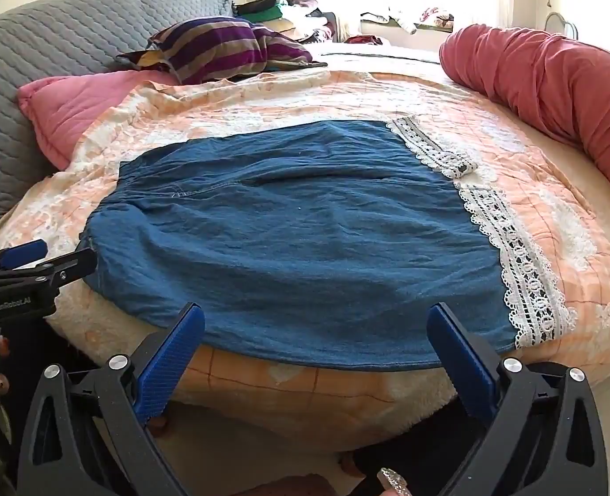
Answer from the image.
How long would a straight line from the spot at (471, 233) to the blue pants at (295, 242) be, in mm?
164 millimetres
